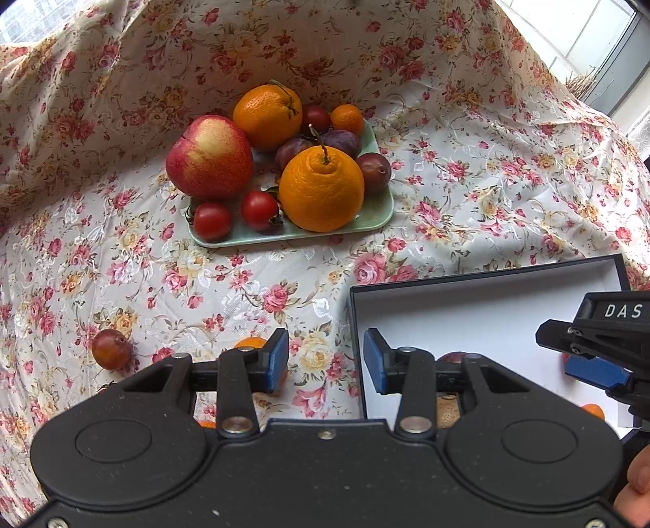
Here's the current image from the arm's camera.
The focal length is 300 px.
Is it the case that the plum at [111, 348] lies farther from the camera than the spot at pixel [534, 301]? Nope.
camera to the bench at [284, 268] distance pls
In m, please. Roughly is fine. Reply in plain English. The camera sees the bench at [284, 268] at a depth of 0.25 m.
the spot at pixel [417, 415] vs the spot at pixel [413, 68], which is further away
Reply in plain English. In this photo, of the spot at pixel [417, 415] and the spot at pixel [413, 68], the more distant one is the spot at pixel [413, 68].
How far away does the spot at pixel [98, 130] sit from the point where this was shot in m? Roughly is fine. Reply in plain English. The spot at pixel [98, 130] is at a depth of 0.24 m.
Find the distance between the spot at pixel [239, 142] and the camera. In m, please. Roughly is fine. Reply in plain English. Looking through the camera, the spot at pixel [239, 142] is about 0.22 m away.
Judging from the image, how far is the plum at [111, 348] from the bench at [284, 268] in m? Roughly is fine. Reply in plain English. The segment joining the plum at [111, 348] and the bench at [284, 268] has a length of 0.16 m.
